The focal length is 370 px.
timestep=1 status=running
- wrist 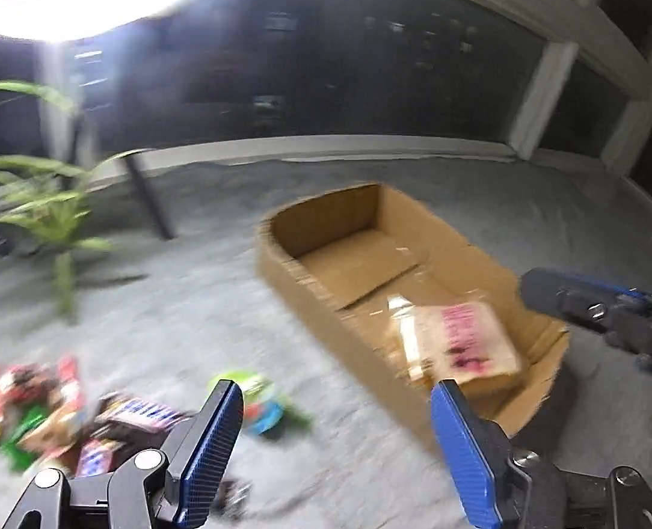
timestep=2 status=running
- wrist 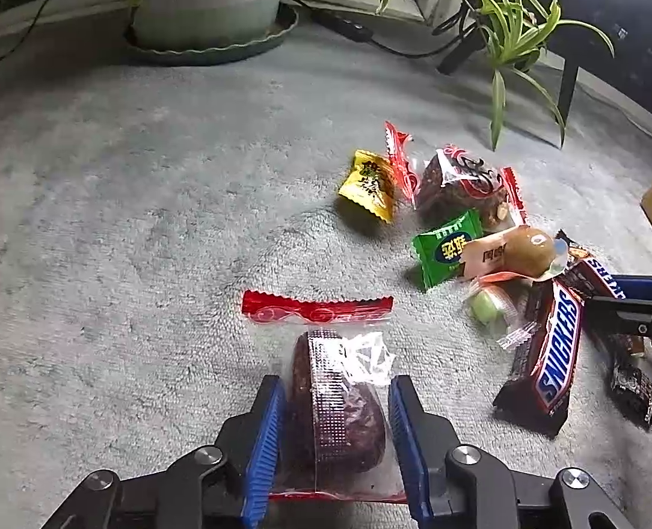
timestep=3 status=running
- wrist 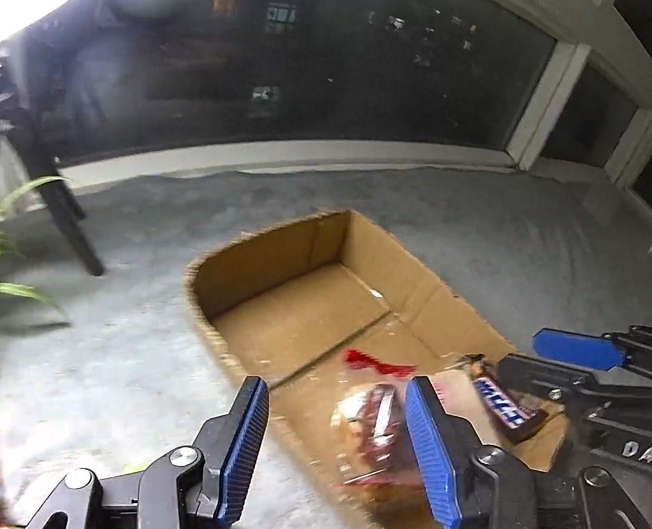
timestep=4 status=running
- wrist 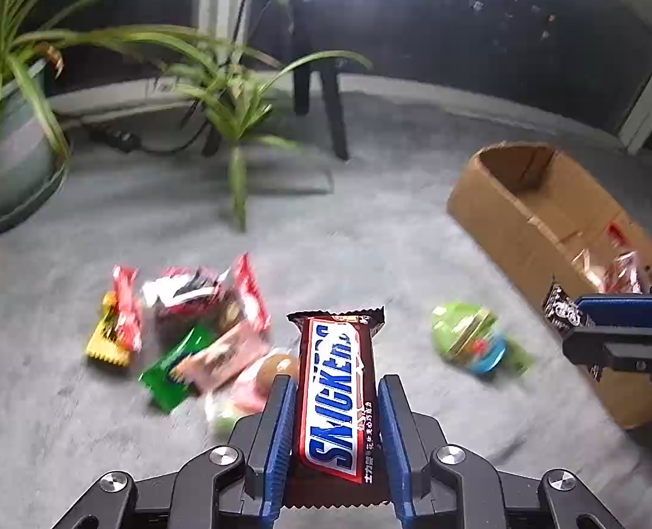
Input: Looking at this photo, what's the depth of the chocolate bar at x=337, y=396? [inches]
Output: 4.3 inches
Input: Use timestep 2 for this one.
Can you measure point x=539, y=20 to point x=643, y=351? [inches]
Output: 9.7 inches
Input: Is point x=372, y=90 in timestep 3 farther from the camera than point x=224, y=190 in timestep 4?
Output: yes
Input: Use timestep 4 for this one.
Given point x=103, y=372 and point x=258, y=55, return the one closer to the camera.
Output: point x=103, y=372
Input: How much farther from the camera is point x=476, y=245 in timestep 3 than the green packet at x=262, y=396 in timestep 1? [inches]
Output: 8.4 inches
